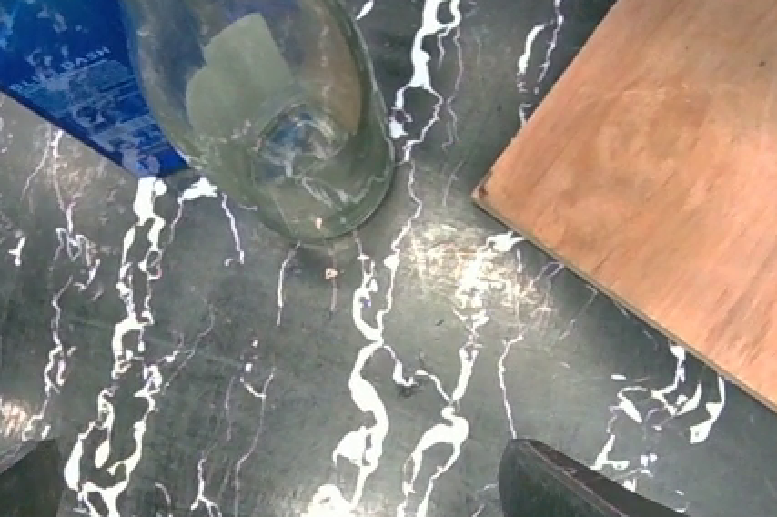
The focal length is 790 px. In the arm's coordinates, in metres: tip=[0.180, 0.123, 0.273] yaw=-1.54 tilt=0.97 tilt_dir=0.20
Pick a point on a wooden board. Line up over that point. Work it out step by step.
Wooden board: pixel (772, 166)
Going straight down, the gripper lands at: (403, 425)
Error right in the image ≈ 0.172 m
Error up in the image ≈ 0.118 m
Image right, in the arm's axes = (cos(yaw), sin(yaw)) = (cos(-1.54), sin(-1.54)) = (0.031, -1.000)
Image up, in the arm's axes = (-sin(yaw), cos(yaw)) = (1.000, 0.031)
Move = error right × image right + error up × image up = 0.172 × (0.031, -1.000) + 0.118 × (1.000, 0.031) = (0.123, -0.168) m
New position = tip + move = (0.180, 0.123) + (0.123, -0.168) = (0.303, -0.045) m
Length of the move = √(0.123² + (-0.168)²) = 0.208 m
Lined up before moving (within 0.02 m)? 0.208 ≥ 0.02, so no
